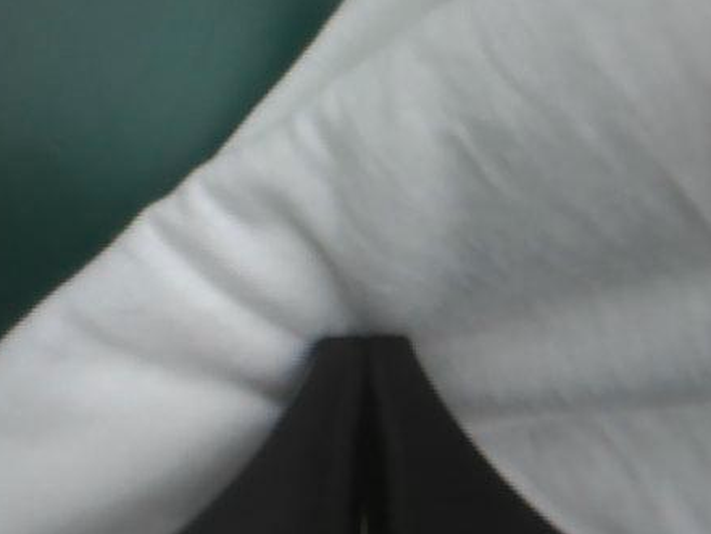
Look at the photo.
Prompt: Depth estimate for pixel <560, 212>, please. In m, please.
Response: 0.118 m or so.

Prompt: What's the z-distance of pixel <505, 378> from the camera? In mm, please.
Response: Estimated at 126 mm.

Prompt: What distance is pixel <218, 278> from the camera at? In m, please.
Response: Looks like 0.111 m.

